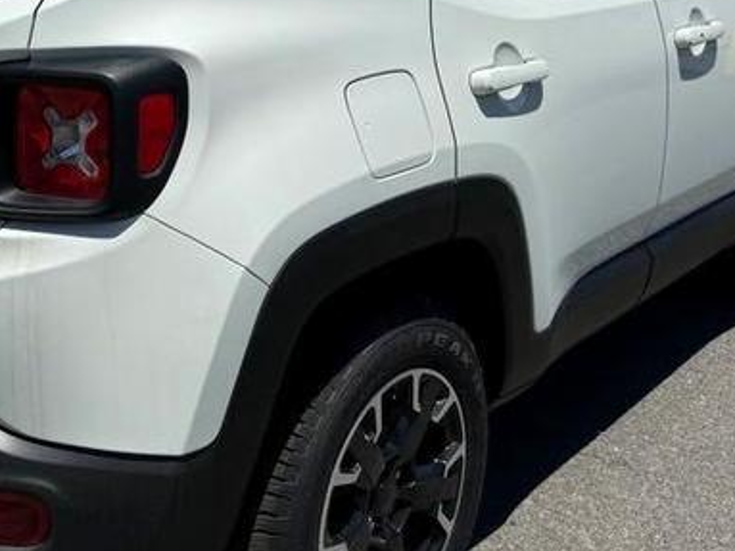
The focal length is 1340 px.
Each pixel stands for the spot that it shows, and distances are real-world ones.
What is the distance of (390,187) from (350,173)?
0.12 meters

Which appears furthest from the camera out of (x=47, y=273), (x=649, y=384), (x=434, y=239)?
(x=649, y=384)

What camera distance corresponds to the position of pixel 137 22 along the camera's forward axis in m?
2.03

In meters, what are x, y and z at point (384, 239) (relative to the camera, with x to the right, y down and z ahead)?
(0.03, -0.07, 2.43)

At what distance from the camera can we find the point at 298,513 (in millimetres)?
2397

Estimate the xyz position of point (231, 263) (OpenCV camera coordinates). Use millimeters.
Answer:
(-216, -18, 2123)

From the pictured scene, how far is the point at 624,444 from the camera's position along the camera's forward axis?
394 cm

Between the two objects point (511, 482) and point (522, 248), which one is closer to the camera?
point (522, 248)

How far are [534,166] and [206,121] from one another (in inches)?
40.1

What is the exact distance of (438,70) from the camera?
102 inches

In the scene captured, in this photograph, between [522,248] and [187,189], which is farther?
[522,248]

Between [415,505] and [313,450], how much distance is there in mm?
430

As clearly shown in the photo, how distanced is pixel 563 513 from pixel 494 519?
0.18 metres

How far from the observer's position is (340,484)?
2543mm

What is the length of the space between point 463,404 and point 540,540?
725mm

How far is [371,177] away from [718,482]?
180 cm

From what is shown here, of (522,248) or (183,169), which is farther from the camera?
(522,248)

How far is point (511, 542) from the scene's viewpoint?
338 centimetres

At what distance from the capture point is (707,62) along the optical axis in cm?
374

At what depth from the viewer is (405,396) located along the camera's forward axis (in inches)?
105

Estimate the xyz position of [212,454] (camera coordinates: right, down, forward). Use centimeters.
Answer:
(-25, 29, 218)

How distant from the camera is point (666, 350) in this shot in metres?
4.67

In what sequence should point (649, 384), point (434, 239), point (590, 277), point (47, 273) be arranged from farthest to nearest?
point (649, 384)
point (590, 277)
point (434, 239)
point (47, 273)
